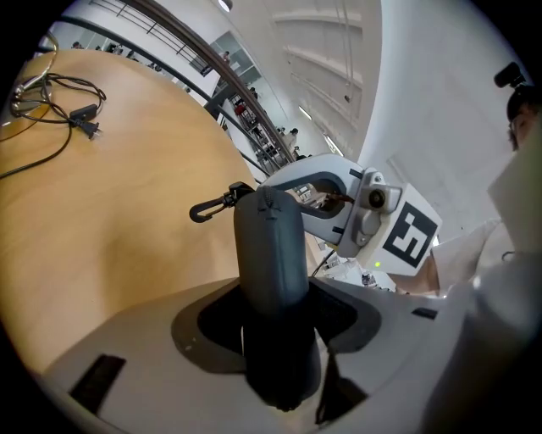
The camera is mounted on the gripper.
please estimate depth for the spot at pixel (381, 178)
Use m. 0.105 meters
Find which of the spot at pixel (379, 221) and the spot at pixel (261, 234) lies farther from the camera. the spot at pixel (379, 221)
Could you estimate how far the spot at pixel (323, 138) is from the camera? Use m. 4.816 meters
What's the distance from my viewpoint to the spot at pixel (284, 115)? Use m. 4.988 meters
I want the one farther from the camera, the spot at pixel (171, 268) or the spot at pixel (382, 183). the spot at pixel (171, 268)
